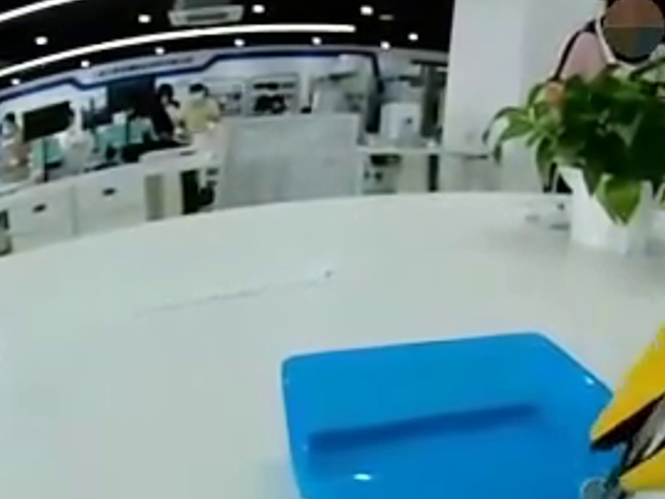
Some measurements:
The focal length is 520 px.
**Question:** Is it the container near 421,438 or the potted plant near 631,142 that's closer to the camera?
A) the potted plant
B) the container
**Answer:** B)

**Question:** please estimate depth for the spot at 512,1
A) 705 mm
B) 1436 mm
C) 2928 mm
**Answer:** C)

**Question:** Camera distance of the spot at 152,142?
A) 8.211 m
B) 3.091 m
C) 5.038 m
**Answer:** C)

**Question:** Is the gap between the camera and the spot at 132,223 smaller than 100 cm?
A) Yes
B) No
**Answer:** B)

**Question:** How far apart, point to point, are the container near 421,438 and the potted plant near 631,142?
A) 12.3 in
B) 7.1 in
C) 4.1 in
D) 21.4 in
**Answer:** D)

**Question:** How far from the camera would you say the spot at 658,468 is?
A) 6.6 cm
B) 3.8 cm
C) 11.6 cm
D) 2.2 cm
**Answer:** C)

